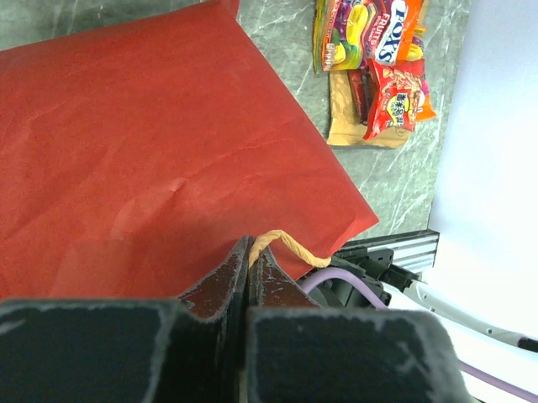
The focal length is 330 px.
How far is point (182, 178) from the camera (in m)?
0.19
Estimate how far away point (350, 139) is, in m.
0.55
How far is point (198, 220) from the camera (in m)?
0.18
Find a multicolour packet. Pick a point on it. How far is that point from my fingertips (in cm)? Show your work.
Where the fingertips would meet: pixel (270, 245), depth ≈ 14.9 cm
Multicolour packet: pixel (356, 31), depth ≈ 46.1 cm
Ahead = object depth − fingertip depth = 46.1 − 14.9 = 31.2 cm
Right of the fingertips ≈ 12.3 cm
Down from the fingertips ≈ -26.3 cm
Distance = √(ahead² + right² + down²) = √(31.2² + 12.3² + (-26.3)²) = 42.6 cm
